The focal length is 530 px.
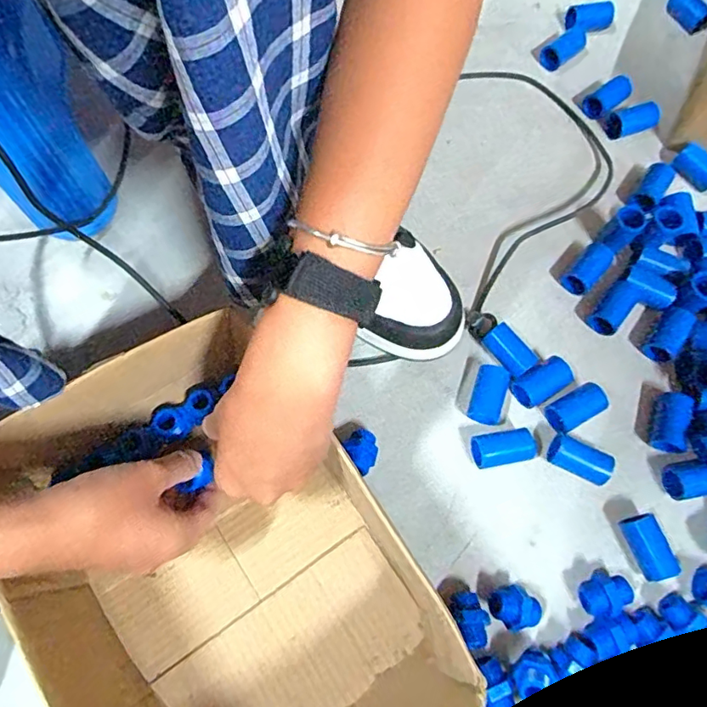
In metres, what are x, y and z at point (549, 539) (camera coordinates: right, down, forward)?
(0.153, 0.145, 0.414)

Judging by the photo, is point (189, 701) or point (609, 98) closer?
point (189, 701)

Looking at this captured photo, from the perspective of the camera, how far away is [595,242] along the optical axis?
18.97 inches

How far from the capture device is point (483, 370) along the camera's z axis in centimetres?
44.8

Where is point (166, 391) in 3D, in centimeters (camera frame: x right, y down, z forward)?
(-14.2, 2.9, 40.0)

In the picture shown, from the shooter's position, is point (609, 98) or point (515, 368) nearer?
point (515, 368)

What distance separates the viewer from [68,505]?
0.910 ft

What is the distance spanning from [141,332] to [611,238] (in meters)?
0.426

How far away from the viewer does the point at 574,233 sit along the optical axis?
0.505m

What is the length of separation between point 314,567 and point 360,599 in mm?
40

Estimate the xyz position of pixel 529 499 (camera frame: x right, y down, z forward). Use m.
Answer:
(0.141, 0.117, 0.424)

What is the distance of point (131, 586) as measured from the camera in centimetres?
38.7

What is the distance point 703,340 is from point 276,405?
0.389m

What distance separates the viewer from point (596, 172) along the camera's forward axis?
52.9 centimetres

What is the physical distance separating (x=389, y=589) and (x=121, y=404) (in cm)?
23.7

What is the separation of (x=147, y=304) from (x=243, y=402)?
0.243 meters

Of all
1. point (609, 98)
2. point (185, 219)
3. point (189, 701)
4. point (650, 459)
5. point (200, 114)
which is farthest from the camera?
point (609, 98)

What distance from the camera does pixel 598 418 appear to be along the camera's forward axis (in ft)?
1.509

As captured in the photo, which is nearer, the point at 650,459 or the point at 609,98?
the point at 650,459

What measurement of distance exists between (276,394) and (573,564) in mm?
291

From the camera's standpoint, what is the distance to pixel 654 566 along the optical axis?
393 millimetres

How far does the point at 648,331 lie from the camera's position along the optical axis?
47.3 centimetres

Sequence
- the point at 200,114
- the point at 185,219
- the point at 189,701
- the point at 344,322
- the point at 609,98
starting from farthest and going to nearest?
the point at 609,98
the point at 185,219
the point at 189,701
the point at 344,322
the point at 200,114
